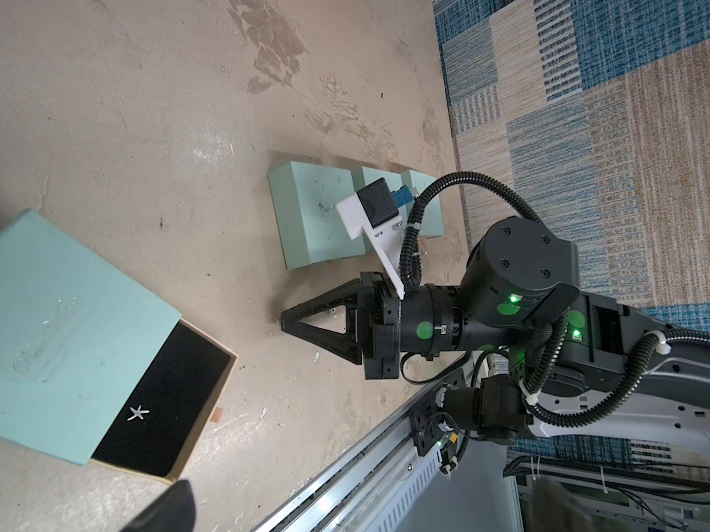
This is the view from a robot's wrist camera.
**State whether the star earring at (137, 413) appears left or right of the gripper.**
Left.

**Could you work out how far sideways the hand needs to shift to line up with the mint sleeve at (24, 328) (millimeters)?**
Left: 158mm.

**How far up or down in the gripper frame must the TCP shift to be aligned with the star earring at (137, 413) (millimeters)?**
Down: 62mm.

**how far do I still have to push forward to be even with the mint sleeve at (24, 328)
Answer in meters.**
0.07m.

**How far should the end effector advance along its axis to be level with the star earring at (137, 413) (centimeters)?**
9cm.

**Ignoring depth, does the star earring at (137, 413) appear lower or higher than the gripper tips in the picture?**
Higher.

